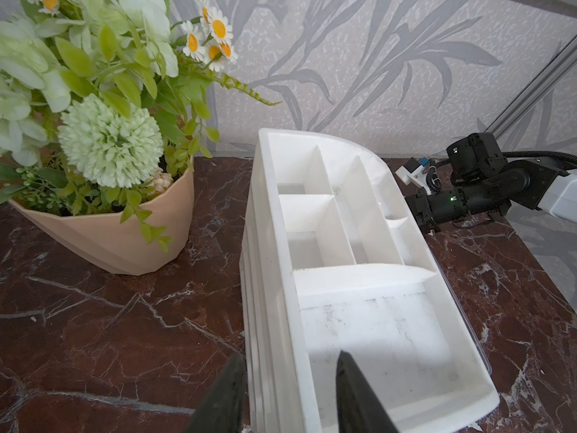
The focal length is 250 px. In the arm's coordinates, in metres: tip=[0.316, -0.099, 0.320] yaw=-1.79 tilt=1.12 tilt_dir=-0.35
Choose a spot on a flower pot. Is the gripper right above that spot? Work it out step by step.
Flower pot: at (110, 244)
Going straight down, the gripper lands at: (234, 405)
Offset right in the picture ≈ -0.163 m
Offset up in the picture ≈ 0.136 m
Picture right, in the arm's axes = (cos(yaw), sin(yaw)) = (cos(-1.79), sin(-1.79)) = (-0.217, -0.976)
Picture up, in the arm's axes = (-sin(yaw), cos(yaw)) = (0.976, -0.217)
Move = offset right × picture right + offset up × picture up = -0.163 × (-0.217, -0.976) + 0.136 × (0.976, -0.217) = (0.168, 0.130) m
Target = tip + move = (0.316, -0.099) + (0.168, 0.130) = (0.484, 0.031) m
Length of the move = √(0.168² + 0.130²) = 0.212 m
Lined up (within 0.02 m)? 0.212 ≥ 0.02, so no
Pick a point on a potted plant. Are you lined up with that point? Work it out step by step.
Potted plant: at (85, 113)
Going straight down, the gripper lands at: (234, 405)
Offset right in the picture ≈ -0.135 m
Offset up in the picture ≈ 0.140 m
Picture right, in the arm's axes = (cos(yaw), sin(yaw)) = (cos(-1.79), sin(-1.79)) = (-0.217, -0.976)
Picture up, in the arm's axes = (-sin(yaw), cos(yaw)) = (0.976, -0.217)
Move = offset right × picture right + offset up × picture up = -0.135 × (-0.217, -0.976) + 0.140 × (0.976, -0.217) = (0.166, 0.101) m
Target = tip + move = (0.316, -0.099) + (0.166, 0.101) = (0.482, 0.002) m
Length of the move = √(0.166² + 0.101²) = 0.194 m
Lined up (within 0.02 m)? 0.194 ≥ 0.02, so no
